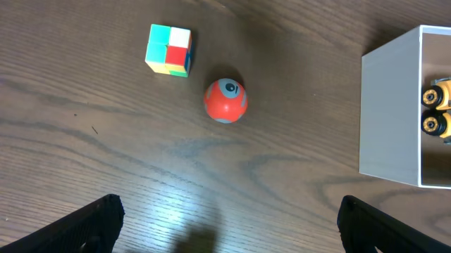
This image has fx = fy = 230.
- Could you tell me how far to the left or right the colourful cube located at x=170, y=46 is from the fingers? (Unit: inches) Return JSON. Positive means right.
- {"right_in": -2.8}
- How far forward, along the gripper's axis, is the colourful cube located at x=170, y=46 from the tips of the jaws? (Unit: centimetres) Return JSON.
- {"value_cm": 23.0}
